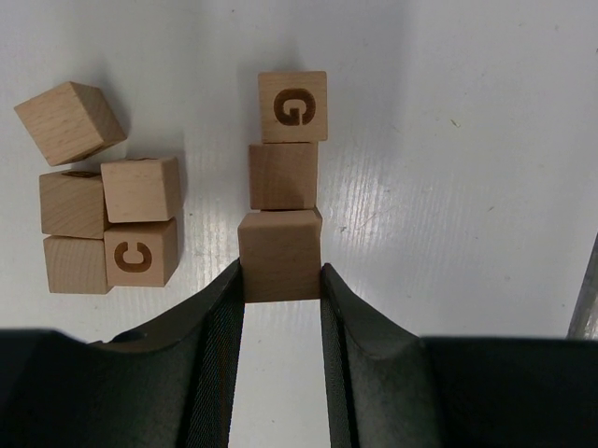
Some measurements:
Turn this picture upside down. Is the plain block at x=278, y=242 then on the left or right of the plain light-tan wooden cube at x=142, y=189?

Left

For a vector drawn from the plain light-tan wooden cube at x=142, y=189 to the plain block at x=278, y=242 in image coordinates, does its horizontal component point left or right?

Right

